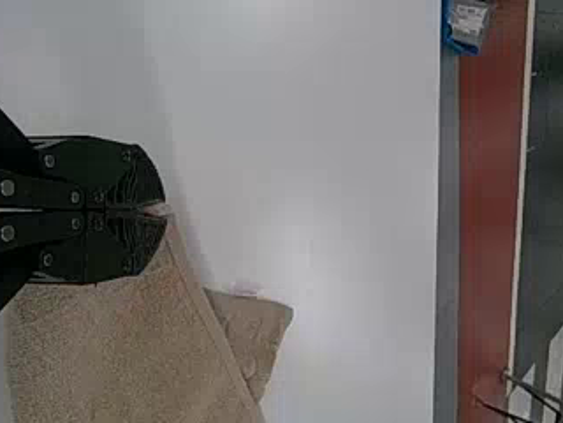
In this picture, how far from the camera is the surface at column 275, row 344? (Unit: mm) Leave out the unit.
338

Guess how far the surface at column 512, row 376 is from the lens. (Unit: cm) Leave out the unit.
311.7

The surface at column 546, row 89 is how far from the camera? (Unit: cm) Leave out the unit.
270.0

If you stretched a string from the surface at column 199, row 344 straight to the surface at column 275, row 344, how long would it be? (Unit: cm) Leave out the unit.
7.5

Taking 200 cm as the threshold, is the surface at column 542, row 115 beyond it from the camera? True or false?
true

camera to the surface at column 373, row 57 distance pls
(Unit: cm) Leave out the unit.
37.0

